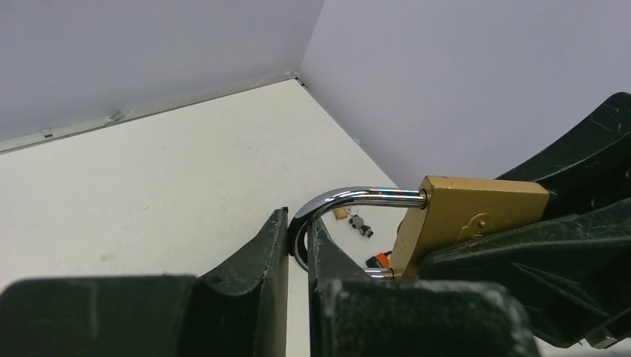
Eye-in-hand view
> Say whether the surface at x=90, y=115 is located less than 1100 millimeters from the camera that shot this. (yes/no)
Yes
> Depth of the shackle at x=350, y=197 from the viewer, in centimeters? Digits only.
12.7
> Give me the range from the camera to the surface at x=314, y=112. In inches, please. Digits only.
35.0
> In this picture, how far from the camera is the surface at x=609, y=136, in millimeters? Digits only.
137
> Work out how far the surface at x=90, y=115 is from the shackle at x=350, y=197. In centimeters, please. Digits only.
71.2
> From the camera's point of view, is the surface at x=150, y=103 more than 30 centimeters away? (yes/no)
Yes
